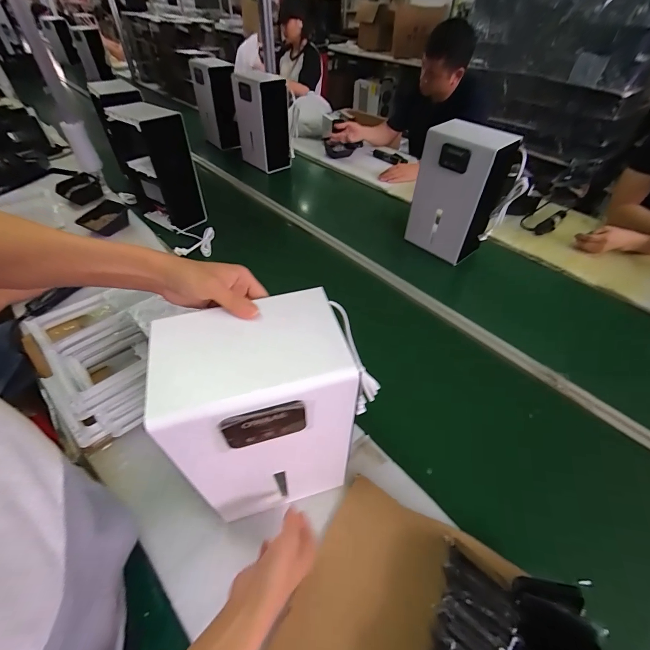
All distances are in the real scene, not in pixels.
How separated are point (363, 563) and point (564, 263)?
3.521ft

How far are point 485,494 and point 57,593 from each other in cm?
64.5

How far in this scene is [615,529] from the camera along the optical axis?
1.772 feet

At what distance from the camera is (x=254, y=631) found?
315 mm

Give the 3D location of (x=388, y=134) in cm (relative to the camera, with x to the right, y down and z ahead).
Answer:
(34.4, -103.0, 179.2)

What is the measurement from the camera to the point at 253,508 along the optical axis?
522mm

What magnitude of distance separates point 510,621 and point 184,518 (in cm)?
48.6

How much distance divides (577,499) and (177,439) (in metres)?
0.666

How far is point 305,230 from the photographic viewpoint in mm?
1220

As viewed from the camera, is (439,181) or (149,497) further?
(439,181)

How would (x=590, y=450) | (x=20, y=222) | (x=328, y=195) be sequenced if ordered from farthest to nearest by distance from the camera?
(x=328, y=195) → (x=590, y=450) → (x=20, y=222)

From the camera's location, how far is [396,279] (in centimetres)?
100.6

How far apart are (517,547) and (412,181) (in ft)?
4.426

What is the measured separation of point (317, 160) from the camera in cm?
165.1

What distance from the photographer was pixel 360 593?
50.5 centimetres

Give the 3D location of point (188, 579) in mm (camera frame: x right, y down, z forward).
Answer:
(-202, 377, 491)

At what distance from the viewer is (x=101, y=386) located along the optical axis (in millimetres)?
595

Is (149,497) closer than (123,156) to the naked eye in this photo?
Yes

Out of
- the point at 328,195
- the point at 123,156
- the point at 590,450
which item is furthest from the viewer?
the point at 328,195

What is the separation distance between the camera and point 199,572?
1.640 ft

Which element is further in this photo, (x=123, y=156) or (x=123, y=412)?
(x=123, y=156)

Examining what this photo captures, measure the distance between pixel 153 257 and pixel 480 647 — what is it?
0.601 m

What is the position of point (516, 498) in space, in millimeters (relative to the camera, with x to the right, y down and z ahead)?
(351, 319, 610)
